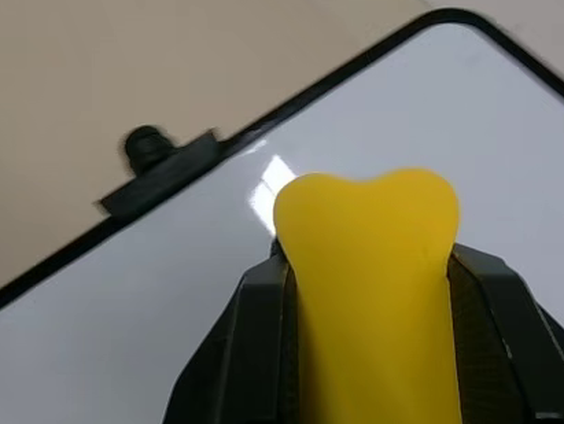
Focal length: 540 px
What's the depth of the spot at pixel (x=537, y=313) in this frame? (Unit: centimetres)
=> I'd estimate 7.1 cm.
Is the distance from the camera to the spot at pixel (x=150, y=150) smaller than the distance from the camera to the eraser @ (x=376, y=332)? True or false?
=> False
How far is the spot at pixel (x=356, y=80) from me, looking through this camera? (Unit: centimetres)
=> Maybe 14.2 cm.
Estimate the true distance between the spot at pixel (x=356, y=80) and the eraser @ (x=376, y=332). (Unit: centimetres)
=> 7.7 cm
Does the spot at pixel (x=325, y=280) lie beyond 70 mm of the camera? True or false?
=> True
